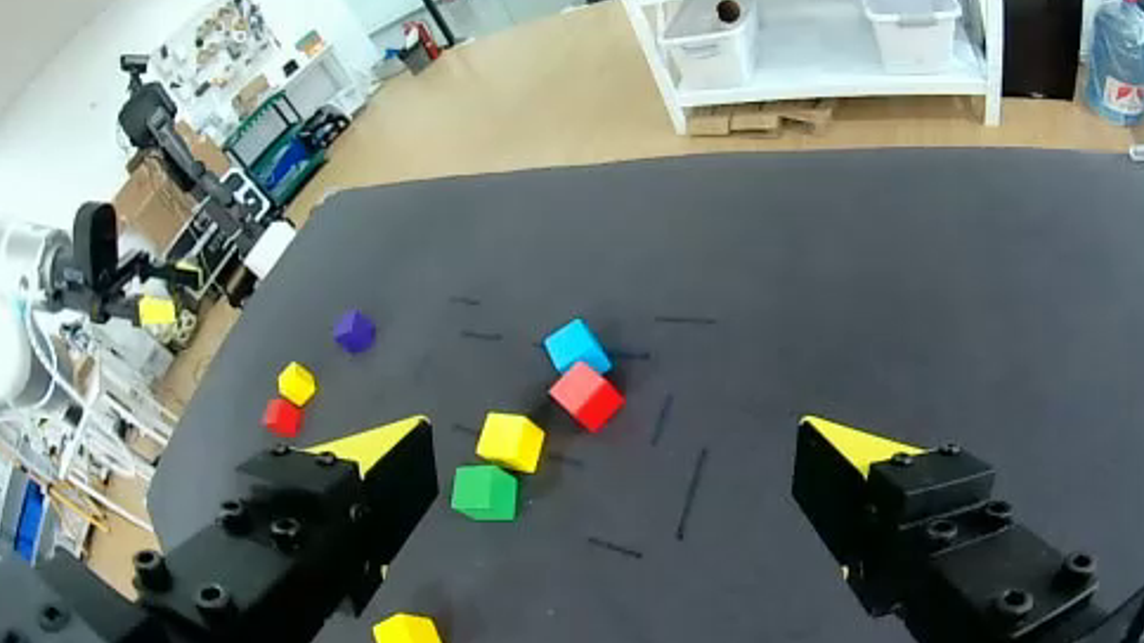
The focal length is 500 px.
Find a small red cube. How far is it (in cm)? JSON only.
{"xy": [582, 391], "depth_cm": 30.1}
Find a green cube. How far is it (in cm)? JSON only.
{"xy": [483, 490], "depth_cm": 27.6}
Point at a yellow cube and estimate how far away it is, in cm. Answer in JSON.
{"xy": [509, 438], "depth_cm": 29.7}
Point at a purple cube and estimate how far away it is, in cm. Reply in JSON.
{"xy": [358, 332], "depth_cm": 45.4}
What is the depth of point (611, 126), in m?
2.030
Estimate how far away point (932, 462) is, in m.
0.070
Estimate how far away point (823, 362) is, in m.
0.282
